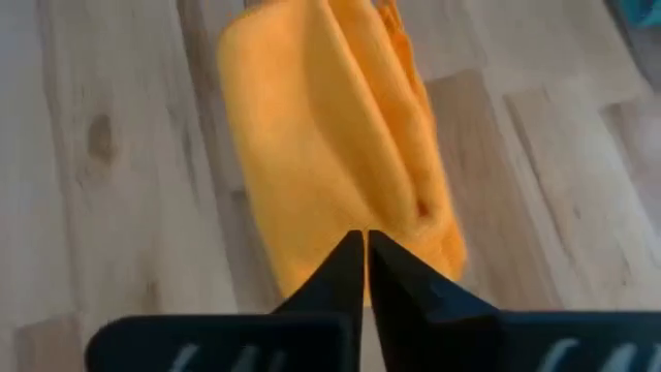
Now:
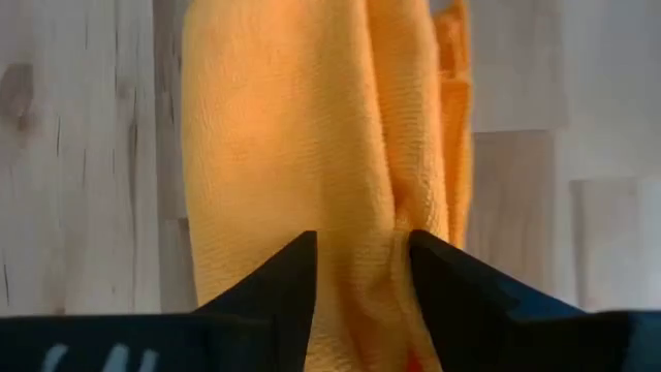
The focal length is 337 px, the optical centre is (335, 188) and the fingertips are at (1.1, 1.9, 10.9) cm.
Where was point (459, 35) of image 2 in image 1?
[391, 10]
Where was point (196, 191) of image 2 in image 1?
[251, 165]
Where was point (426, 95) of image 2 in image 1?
[384, 52]
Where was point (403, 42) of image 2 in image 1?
[359, 21]
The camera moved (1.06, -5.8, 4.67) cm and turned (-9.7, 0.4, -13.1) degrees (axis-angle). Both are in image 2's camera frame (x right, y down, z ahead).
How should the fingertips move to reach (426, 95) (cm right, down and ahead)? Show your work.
Match in image 1: (384, 52)
Lens distortion: small
Corrected for the turn = (384, 52) rotated by (9.7, -0.4, 13.1) degrees = (425, -3)
Parallax in y = -3 − 95 = -98 px
Pixels from centre = -3 − 188 = -191 px
Depth = (focal length × move down − pixels from centre × move ahead) ÷ parallax = (337 × (-5.8) − (-191) × 4.67) ÷ (-98) = (-1954.6 − (-891.97)) ÷ (-98) = -1062.63 ÷ (-98) = 10.8 cm
Right of the camera = (x − centre x) × depth ÷ focal length = (426 − 335) × 10.8 ÷ 337 = 2.9 cm
Down from the camera = (y − centre y) × depth ÷ focal length = (95 − 188) × 10.8 ÷ 337 = -3.0 cm
From the fingertips = (right, down, depth) − fingertips = (2.9, -3.0, 10.8) − (1.1, 1.9, 10.9) = (1.8, -4.9, -0.1) cm
Between the fingers? no
